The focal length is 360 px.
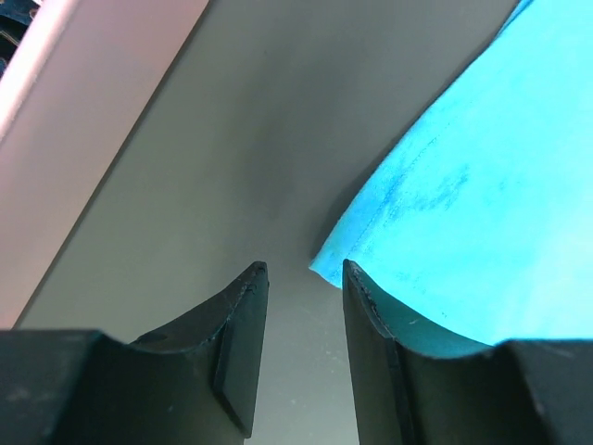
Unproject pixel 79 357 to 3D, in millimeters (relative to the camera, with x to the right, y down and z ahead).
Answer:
(-21, 12, 33)

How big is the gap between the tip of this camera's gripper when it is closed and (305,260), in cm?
2.0

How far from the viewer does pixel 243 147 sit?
6.24 inches

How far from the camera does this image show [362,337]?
91 millimetres

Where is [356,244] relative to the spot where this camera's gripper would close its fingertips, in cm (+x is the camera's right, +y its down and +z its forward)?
(2.4, -1.0, 1.6)

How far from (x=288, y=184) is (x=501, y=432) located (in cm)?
13.6

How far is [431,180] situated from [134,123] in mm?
132

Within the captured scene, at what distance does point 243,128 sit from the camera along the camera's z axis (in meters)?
0.157

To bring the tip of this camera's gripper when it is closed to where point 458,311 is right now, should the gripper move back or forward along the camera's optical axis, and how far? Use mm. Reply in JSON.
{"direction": "forward", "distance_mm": 24}

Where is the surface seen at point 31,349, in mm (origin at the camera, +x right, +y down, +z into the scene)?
(-25, 12, 34)

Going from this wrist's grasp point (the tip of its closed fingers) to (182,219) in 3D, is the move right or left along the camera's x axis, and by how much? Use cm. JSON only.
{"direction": "left", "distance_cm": 5.5}

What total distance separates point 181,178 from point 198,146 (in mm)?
16

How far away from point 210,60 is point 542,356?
0.512 ft

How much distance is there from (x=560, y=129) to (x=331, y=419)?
17.5 centimetres

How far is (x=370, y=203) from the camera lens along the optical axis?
161 millimetres

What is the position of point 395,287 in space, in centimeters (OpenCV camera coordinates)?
(4.4, 3.0, 17.0)

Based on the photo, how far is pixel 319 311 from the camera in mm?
174

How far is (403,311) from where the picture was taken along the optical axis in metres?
0.091

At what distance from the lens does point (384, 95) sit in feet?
0.509

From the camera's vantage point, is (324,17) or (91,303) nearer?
(324,17)

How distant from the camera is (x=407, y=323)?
83mm

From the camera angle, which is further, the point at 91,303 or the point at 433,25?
the point at 91,303

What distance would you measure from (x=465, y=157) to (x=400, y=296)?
70 millimetres

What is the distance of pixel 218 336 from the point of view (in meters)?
0.075
